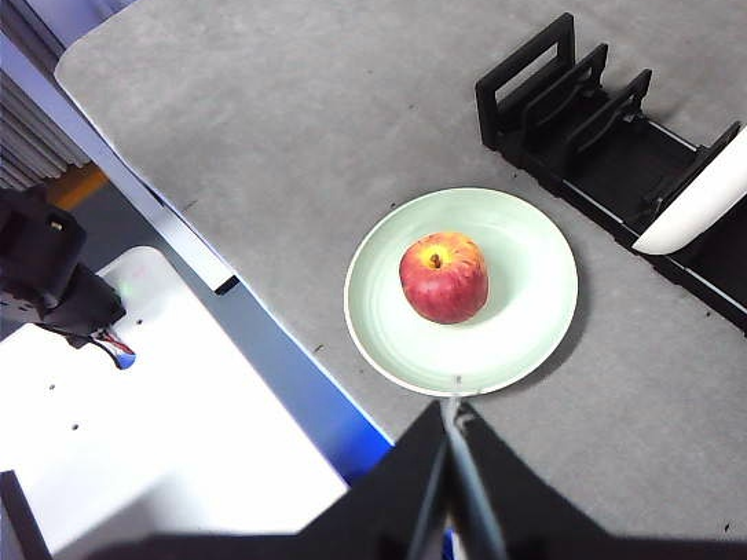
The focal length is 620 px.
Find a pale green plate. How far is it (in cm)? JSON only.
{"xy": [475, 357], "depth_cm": 51.5}
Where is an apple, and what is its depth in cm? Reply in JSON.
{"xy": [445, 278], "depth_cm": 47.8}
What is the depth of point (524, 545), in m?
0.071
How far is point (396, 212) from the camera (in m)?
0.565
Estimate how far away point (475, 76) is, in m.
0.662
